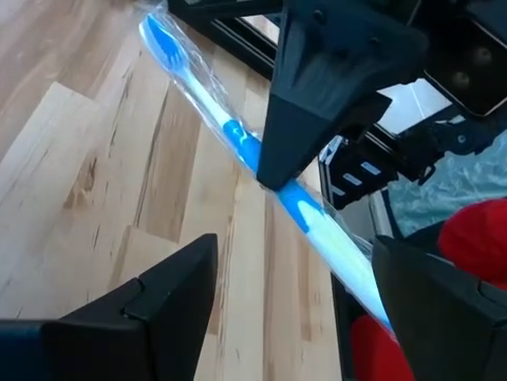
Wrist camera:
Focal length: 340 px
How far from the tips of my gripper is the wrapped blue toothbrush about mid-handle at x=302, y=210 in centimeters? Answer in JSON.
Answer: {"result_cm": 3.8}
